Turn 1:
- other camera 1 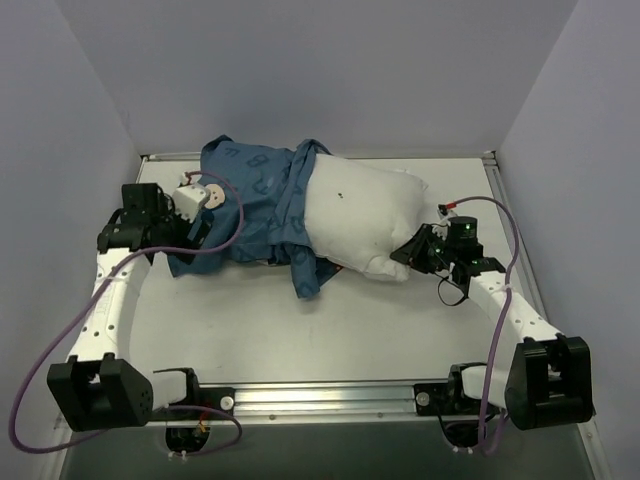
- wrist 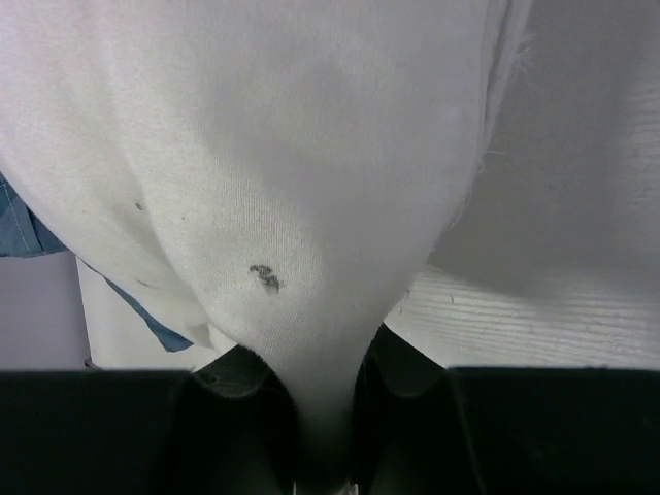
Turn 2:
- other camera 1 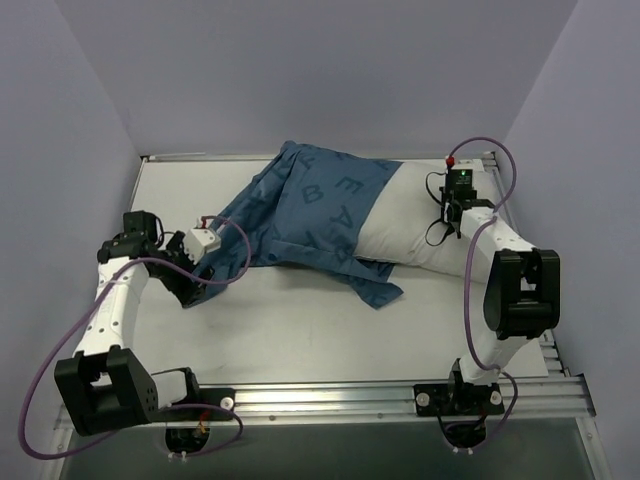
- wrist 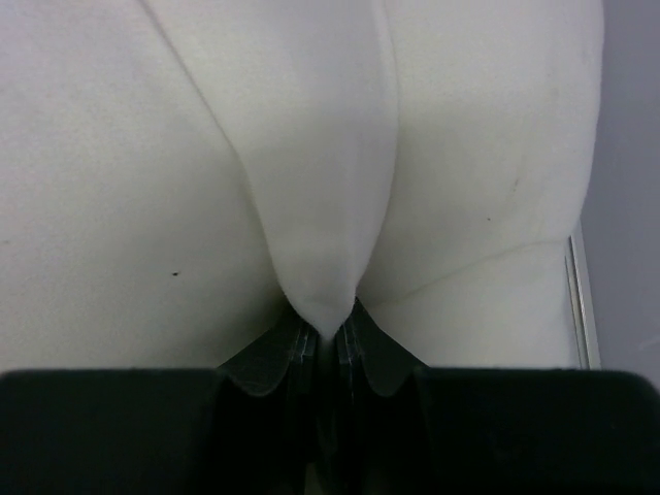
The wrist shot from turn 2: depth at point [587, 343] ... 317 mm
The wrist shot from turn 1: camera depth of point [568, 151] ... 185 mm
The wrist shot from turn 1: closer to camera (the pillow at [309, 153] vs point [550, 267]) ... The pillow at [309, 153]
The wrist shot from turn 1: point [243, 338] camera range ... 90 mm
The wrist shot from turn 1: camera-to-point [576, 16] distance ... 175 mm
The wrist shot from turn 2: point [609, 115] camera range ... 286 mm
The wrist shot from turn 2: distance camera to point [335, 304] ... 117 mm
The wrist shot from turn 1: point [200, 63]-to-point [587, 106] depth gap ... 84 mm
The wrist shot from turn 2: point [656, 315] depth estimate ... 291 mm
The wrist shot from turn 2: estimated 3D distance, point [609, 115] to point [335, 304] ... 282 mm
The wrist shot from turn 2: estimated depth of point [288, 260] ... 117 mm
